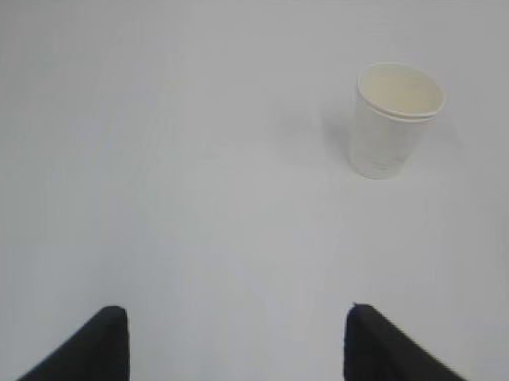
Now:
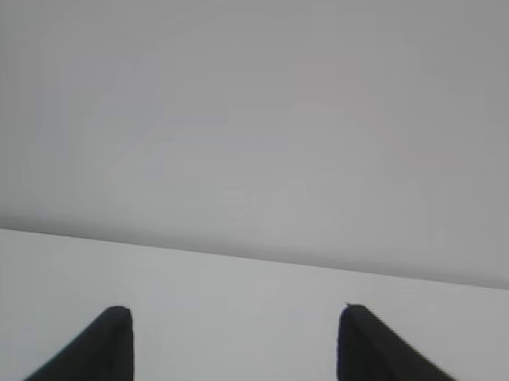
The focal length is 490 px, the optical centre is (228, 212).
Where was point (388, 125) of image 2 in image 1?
out of view
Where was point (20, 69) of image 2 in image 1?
out of view
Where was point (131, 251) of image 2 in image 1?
[176, 3]
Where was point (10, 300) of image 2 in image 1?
[77, 48]
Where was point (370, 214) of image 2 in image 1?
out of view
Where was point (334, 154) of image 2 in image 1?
out of view
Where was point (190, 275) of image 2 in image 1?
[235, 17]
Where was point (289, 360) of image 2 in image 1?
[333, 73]
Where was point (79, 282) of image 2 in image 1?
[133, 31]
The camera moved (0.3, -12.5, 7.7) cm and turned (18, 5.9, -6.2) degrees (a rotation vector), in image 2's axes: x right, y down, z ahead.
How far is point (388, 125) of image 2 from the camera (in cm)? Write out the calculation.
Same point in image 1: out of view, so can't triangulate
Estimated depth ≈ 57.6 cm
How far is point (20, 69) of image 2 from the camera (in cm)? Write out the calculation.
Same point in image 1: out of view, so can't triangulate
Estimated depth ≈ 54.9 cm
